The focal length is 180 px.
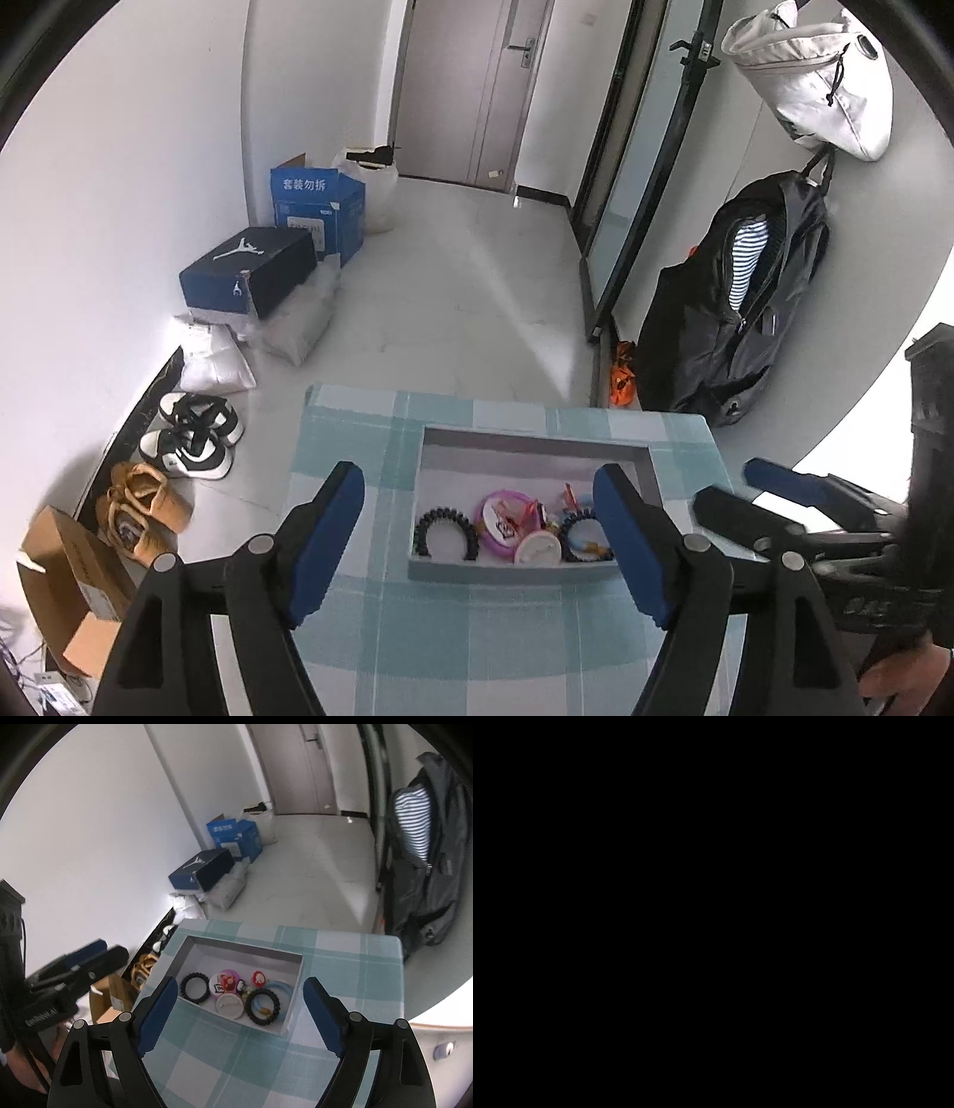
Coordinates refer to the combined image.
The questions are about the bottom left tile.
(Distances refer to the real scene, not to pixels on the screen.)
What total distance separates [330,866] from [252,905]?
1.972 feet

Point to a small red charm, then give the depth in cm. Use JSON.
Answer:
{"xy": [258, 977], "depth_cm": 25.9}

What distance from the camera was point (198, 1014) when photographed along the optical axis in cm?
25.4

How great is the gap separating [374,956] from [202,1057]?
294 millimetres

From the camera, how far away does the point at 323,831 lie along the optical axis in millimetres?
1416

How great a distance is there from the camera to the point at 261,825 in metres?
1.289

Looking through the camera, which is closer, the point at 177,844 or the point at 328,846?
the point at 177,844

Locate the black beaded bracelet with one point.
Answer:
[195,987]

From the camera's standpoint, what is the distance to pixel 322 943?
0.880 feet

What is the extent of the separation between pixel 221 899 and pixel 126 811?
763 millimetres

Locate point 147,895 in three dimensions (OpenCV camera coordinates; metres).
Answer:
(-0.547, -0.194, 0.956)

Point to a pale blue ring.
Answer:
(279, 987)

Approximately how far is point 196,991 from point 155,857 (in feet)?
3.126

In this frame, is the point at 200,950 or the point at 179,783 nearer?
the point at 200,950

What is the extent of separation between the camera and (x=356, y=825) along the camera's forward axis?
138.3 cm

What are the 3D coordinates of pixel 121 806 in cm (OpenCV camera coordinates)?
(-64.0, -65.2, 64.7)

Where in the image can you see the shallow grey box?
(280, 1025)

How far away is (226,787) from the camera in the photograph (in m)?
1.297

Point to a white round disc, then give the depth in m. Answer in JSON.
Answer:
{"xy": [229, 1006], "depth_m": 0.236}

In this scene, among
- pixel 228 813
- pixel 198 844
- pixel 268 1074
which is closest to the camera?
pixel 268 1074

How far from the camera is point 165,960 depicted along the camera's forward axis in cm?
34.5

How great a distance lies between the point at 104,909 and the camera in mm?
744
